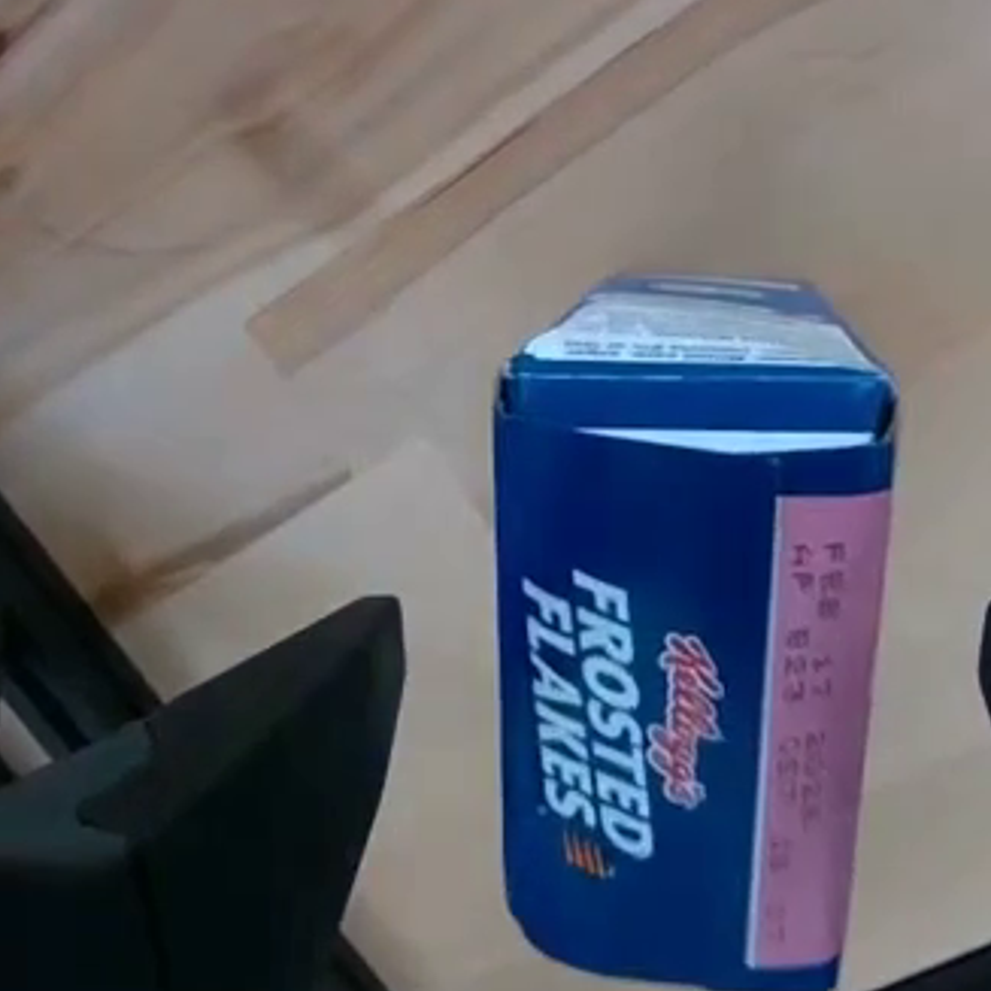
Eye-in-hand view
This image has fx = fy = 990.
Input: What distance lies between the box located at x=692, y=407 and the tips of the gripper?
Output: 2.9 centimetres from the fingertips.
